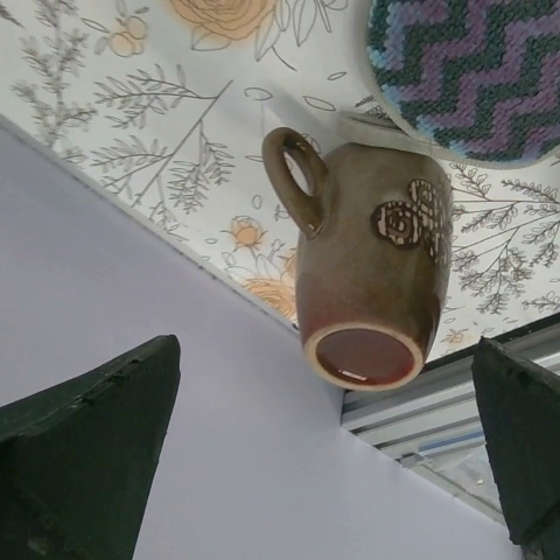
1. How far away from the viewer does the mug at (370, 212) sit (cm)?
18
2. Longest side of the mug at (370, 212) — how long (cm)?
10
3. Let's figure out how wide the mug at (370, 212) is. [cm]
6
